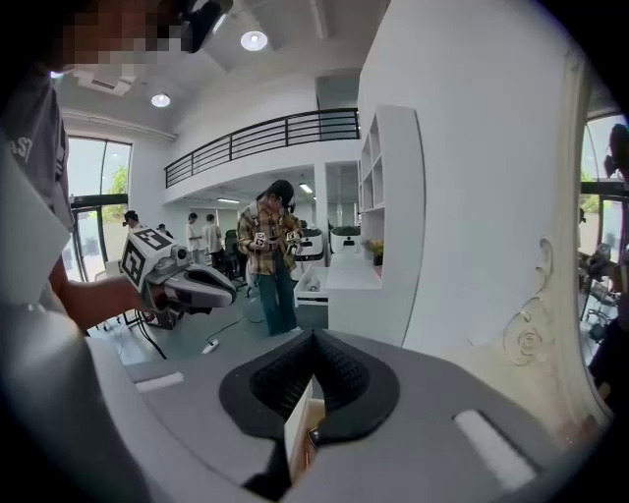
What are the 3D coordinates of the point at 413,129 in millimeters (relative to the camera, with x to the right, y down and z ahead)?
(592, -746, 628)

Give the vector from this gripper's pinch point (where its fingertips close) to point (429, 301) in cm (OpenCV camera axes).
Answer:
(64.9, 20.9, 57.1)

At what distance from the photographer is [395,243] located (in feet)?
2.644

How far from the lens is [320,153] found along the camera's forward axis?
2623mm

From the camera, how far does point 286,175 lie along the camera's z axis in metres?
3.366

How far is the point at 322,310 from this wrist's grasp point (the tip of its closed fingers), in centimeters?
193.0

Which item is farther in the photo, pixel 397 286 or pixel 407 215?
pixel 397 286

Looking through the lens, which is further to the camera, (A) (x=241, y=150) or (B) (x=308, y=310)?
(A) (x=241, y=150)

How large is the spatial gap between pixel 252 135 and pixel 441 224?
4.079 metres

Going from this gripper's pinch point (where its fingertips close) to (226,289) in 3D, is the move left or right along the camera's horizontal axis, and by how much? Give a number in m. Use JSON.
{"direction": "left", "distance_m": 0.127}

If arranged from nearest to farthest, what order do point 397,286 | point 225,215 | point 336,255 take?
point 397,286 → point 336,255 → point 225,215

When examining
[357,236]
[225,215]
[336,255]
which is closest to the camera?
[336,255]

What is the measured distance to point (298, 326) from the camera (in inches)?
63.97

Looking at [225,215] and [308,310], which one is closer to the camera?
[308,310]

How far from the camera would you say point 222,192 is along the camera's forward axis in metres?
4.146

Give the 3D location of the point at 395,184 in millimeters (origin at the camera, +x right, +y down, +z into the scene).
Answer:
(462, -395, 733)

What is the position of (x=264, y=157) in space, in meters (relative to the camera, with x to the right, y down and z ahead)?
(-1.083, -2.121, 2.842)

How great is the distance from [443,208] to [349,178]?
3483 millimetres

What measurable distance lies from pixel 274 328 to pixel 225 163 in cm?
386.5

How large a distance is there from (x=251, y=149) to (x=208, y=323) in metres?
3.622

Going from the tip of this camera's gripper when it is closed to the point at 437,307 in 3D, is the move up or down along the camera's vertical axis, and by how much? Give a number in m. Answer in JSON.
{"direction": "down", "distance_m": 0.215}

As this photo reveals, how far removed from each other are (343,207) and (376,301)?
4177mm

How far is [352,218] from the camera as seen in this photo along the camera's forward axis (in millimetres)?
4615

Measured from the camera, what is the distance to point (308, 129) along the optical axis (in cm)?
265.5

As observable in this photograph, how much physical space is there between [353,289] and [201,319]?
6.859ft

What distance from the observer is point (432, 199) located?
64.2 centimetres

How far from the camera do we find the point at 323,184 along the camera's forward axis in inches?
107.23
